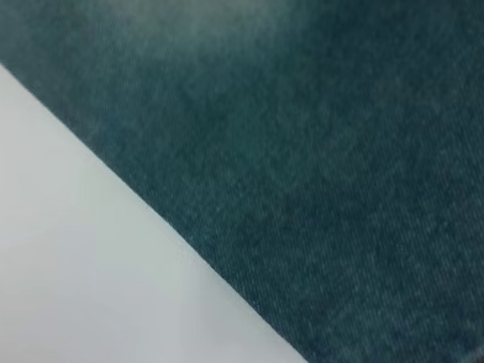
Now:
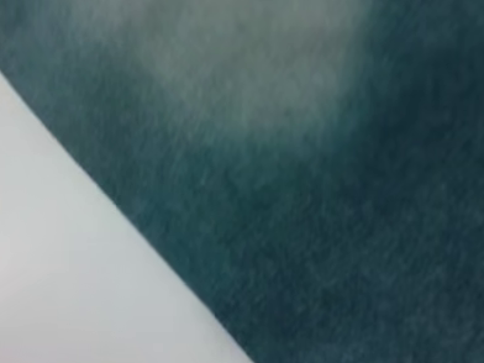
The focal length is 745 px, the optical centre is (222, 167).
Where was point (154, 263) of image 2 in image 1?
[112, 183]
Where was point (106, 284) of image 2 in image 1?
[65, 209]
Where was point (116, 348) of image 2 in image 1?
[79, 272]
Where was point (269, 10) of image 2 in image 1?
out of view
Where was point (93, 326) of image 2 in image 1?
[54, 252]
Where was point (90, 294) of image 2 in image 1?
[50, 220]
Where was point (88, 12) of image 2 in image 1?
out of view
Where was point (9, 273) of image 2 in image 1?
out of view
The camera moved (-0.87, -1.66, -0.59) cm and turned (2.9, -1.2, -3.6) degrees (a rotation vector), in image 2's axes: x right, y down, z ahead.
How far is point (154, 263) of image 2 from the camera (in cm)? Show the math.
Same point in image 1: (112, 183)
Lens distortion: small
With the camera's turn undone = (112, 183) rotated by (-2.9, 1.2, 3.6) degrees = (126, 214)
Parallax in y = 214 - 263 = -49 px
Pixels from centre = 214 - 167 = 47 px
Depth = (focal length · move down - pixels from centre · move ahead) / parallax = (745 · (-1.66) - 47 · (-0.59)) / (-49) = (-1236.7 - (-27.73)) / (-49) = -1208.97 / (-49) = 24.7 cm
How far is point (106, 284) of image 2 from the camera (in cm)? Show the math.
Same point in image 1: (65, 209)
Lens distortion: small
With the camera's turn undone = (65, 209) rotated by (-2.9, 1.2, 3.6) degrees = (77, 237)
Parallax in y = 237 - 284 = -47 px
Pixels from centre = 237 - 167 = 70 px
Depth = (focal length · move down - pixels from centre · move ahead) / parallax = (745 · (-1.66) - 70 · (-0.59)) / (-47) = (-1236.7 - (-41.3)) / (-47) = -1195.4 / (-47) = 25.4 cm
